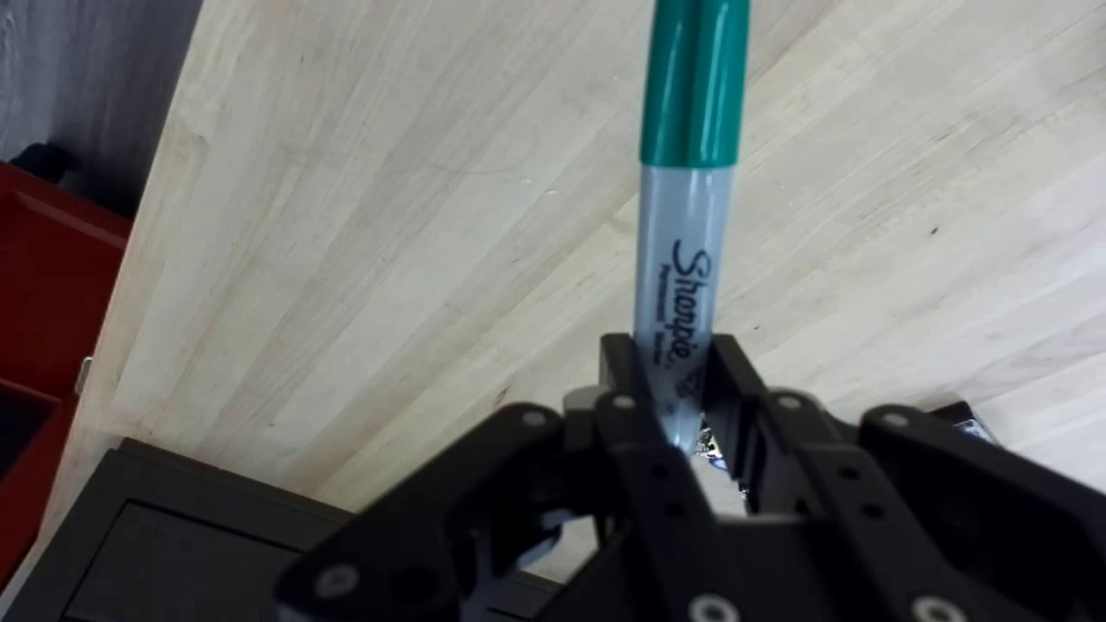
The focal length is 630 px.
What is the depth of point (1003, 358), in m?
0.458
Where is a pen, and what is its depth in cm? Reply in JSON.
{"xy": [701, 27], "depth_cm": 12.6}
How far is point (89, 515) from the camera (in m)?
0.602
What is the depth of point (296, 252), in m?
0.424
